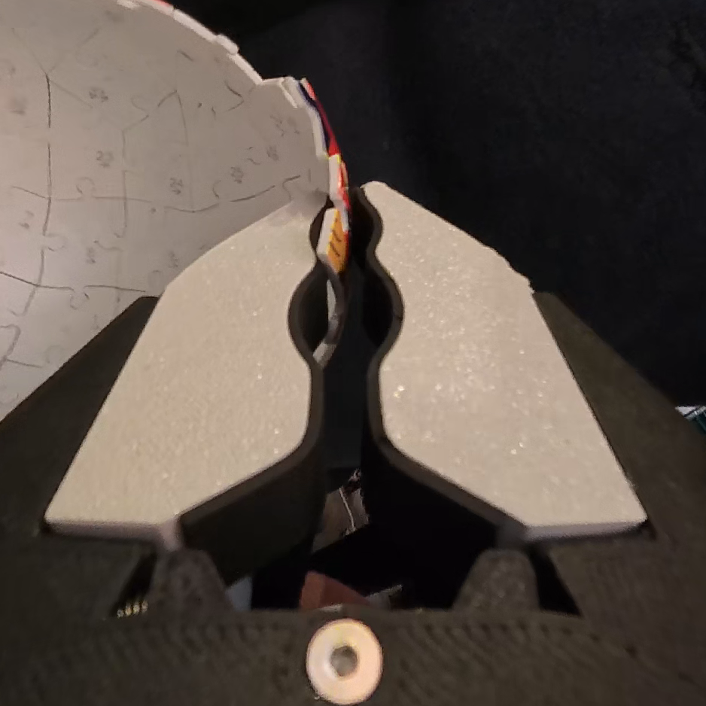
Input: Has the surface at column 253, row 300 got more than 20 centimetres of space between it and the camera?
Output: No.
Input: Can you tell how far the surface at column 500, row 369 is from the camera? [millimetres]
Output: About 83 millimetres.
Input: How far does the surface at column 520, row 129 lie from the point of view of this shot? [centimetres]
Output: It's 19.2 centimetres away.
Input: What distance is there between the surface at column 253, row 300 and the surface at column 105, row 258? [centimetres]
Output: Best guess: 11.0 centimetres.
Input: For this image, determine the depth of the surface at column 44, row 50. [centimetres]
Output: Around 14.3 centimetres.
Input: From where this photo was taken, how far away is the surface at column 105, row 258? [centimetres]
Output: Estimated at 18.2 centimetres.
